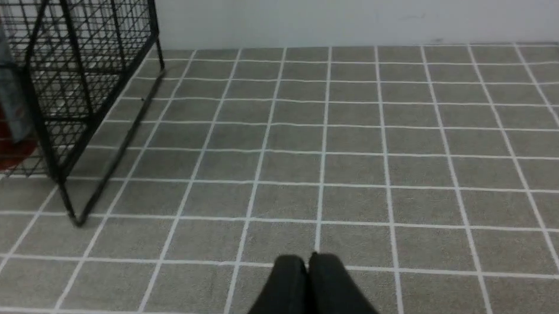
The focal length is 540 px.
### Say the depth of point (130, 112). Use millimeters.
~479 mm

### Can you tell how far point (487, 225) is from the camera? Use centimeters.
~34.7 cm

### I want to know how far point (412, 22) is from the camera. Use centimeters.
~56.6 cm

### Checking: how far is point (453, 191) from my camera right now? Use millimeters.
~376 mm

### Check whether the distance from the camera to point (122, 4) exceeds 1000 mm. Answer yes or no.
No

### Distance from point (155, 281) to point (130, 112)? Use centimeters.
~20.4 cm

